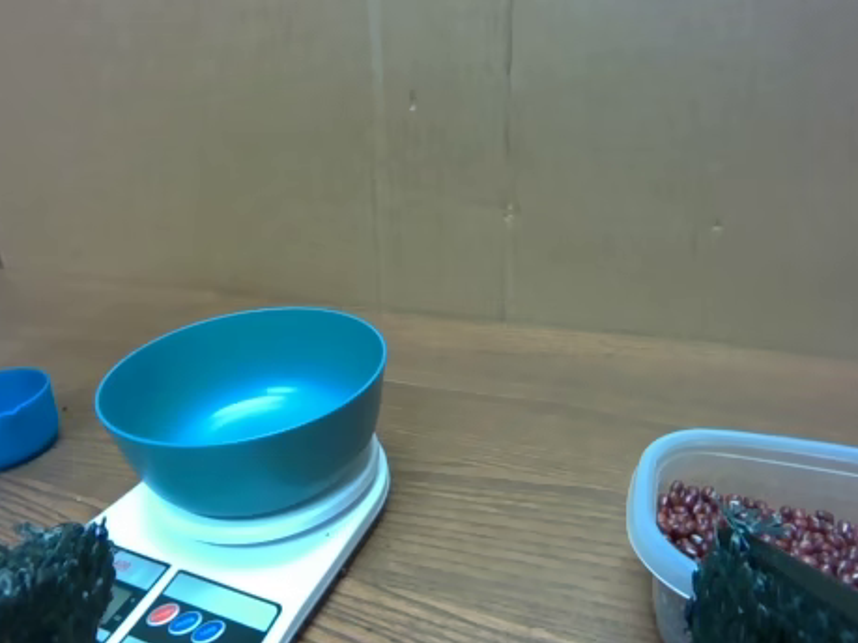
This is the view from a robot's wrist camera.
the white scale at (223, 582) up/down offset (gripper frame) ... Down by 174 millimeters.
the small blue scoop at (2, 430) lateral side relative to the gripper ... Left.
the white scale at (223, 582) sideways distance from gripper ... Left by 98 millimeters.
jaw tips to the white scale at (223, 582) forward along the gripper's axis ... 157 millimeters.
